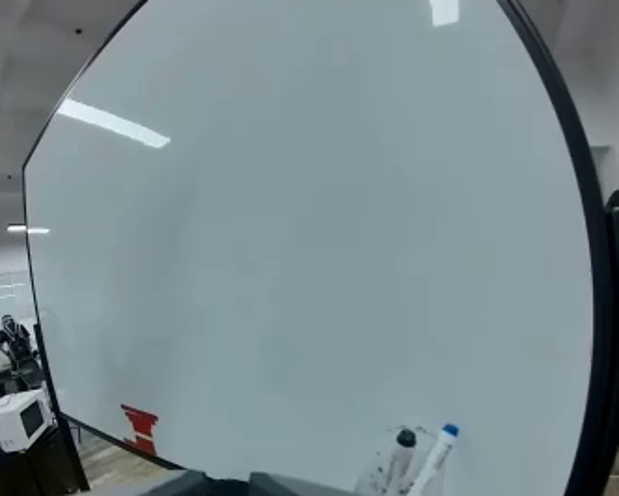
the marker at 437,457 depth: 0.215 m
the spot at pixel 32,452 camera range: 0.716 m
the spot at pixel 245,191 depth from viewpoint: 0.338 m
